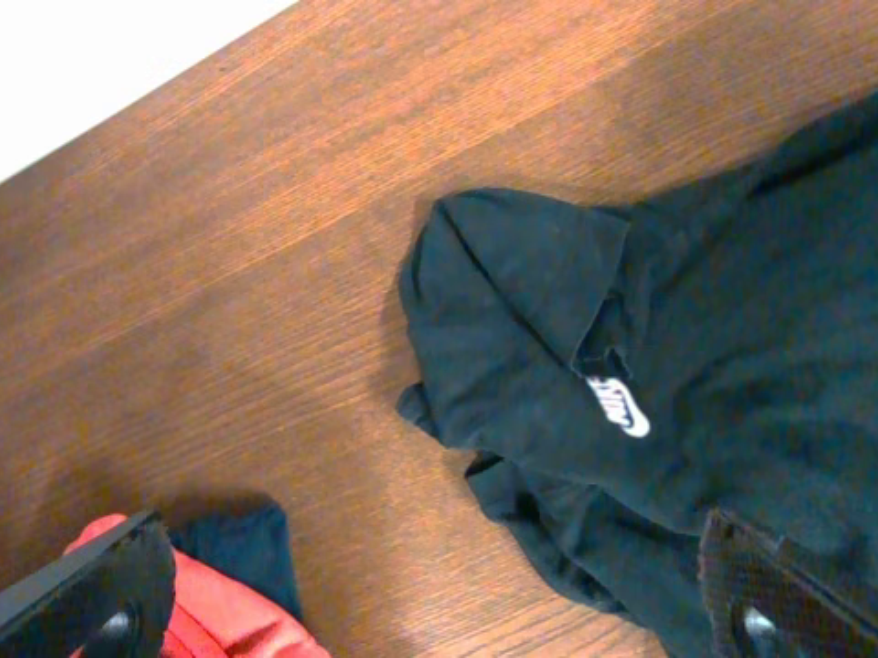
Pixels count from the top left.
The vertical direction in the image that takes the gripper toward the red garment at (229, 624) is down.
For the white chest logo to get to the red garment at (229, 624), it must be dragged across the image to the left.
direction to move the white chest logo to reach the dark shirt fabric at (238, 545), left or right: left
For the white chest logo versus the red garment at (229, 624) in the camera frame, the vertical direction is up.
